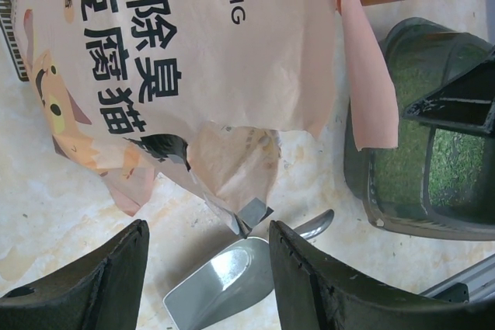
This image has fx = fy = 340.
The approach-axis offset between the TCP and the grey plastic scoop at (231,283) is 9.4cm.
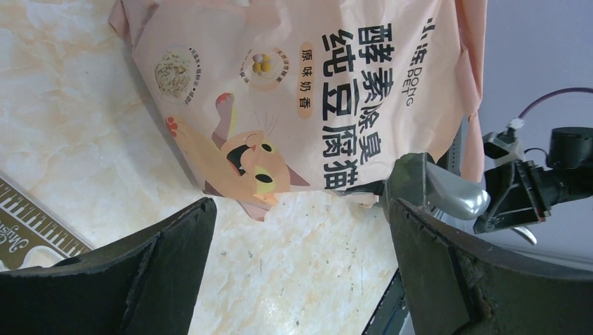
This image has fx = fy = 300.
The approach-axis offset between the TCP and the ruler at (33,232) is 2.1cm.
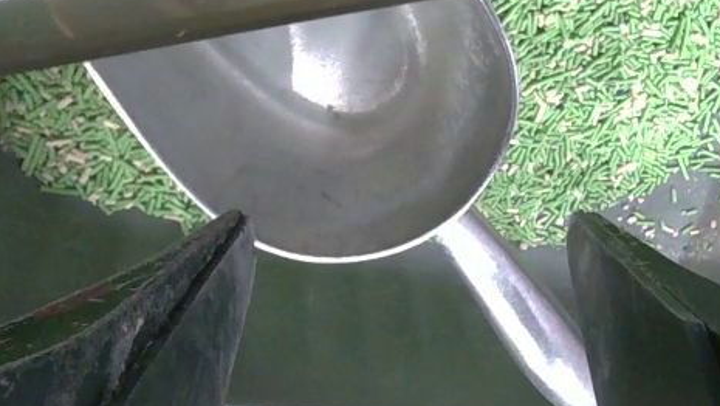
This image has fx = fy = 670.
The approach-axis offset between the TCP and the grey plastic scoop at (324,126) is 4.2cm.
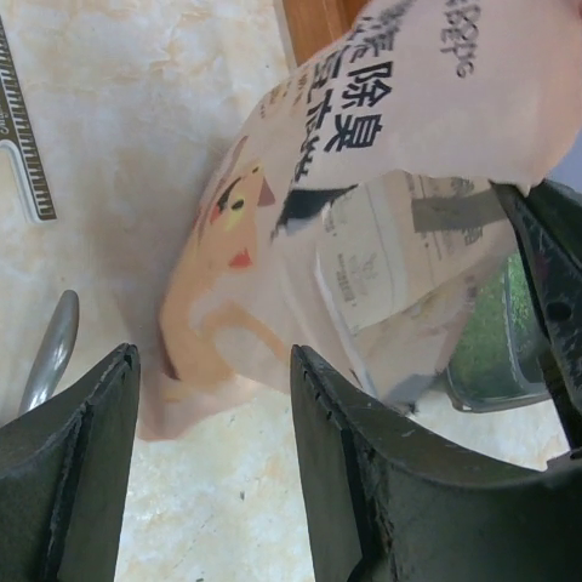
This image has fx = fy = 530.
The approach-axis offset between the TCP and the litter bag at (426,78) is 12.6cm.
